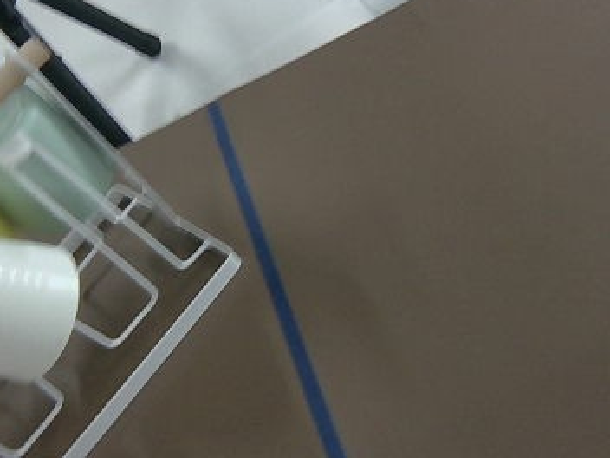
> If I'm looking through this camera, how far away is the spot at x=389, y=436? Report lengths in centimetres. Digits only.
42.0
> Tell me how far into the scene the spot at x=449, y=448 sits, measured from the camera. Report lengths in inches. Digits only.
15.9
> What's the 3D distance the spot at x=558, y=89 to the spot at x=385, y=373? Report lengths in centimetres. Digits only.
21.1
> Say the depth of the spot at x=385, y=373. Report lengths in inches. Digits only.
17.3
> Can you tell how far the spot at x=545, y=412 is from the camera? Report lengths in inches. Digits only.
15.6
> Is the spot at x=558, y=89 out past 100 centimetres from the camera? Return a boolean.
false
